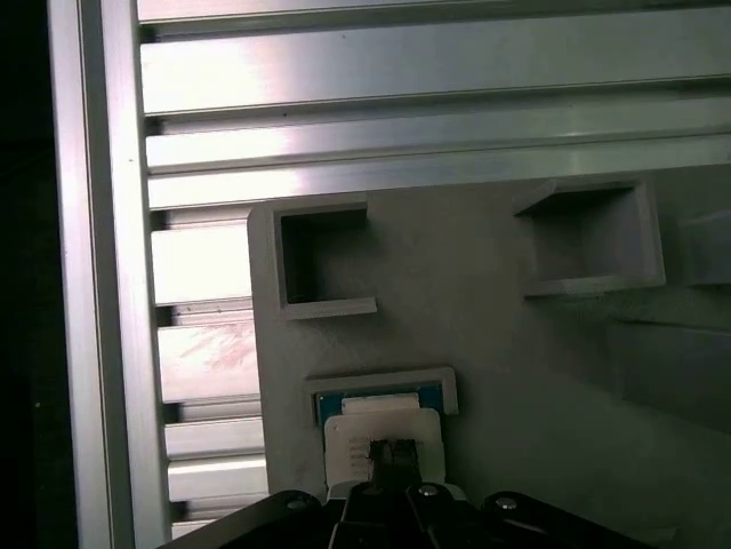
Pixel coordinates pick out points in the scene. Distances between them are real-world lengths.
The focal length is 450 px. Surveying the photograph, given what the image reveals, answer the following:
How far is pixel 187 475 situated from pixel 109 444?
3.5 cm

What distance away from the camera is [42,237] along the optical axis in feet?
3.321

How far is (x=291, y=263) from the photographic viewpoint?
15.4 cm

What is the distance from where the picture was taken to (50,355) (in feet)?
3.318

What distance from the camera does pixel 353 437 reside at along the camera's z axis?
162 millimetres

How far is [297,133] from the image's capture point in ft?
0.625

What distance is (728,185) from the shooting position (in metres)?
0.188

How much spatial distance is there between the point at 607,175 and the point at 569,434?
0.102 metres

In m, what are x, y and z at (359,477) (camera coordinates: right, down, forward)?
(-0.002, 0.069, 0.158)

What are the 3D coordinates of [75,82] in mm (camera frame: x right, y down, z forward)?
(-121, -83, 188)

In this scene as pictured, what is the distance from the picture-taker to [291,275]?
6.00 inches

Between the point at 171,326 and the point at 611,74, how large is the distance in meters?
0.216

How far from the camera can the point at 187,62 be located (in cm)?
19.0

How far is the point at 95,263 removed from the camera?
186mm

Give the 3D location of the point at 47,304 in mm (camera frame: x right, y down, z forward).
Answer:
(-716, 54, 1012)

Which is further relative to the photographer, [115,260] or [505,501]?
[115,260]

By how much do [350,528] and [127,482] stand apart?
0.440 feet

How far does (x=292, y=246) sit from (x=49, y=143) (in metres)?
1.132

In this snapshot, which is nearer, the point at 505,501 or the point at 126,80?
the point at 505,501

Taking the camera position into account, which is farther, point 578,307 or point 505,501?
point 578,307
